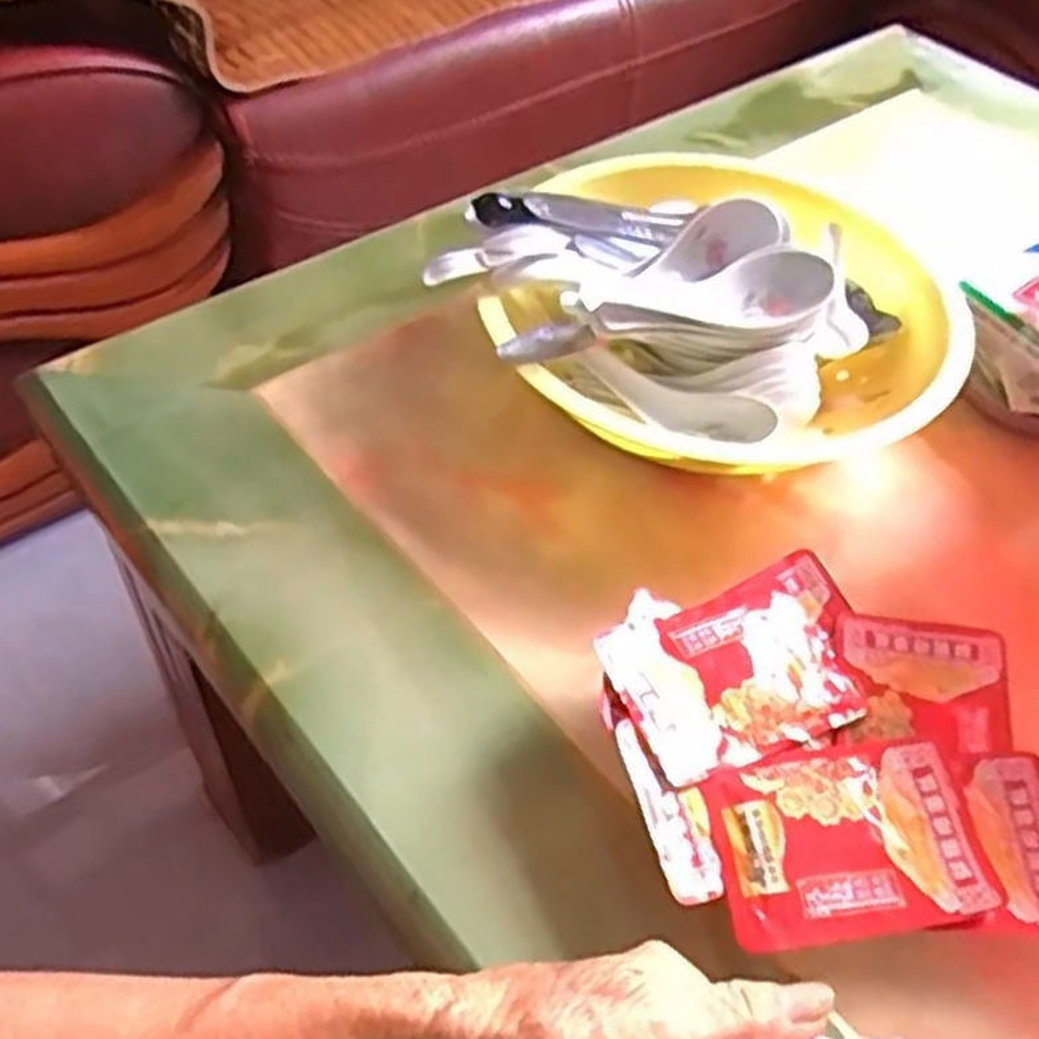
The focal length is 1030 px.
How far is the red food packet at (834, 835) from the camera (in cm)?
38.5
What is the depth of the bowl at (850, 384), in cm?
56.1
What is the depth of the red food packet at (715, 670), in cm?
42.8
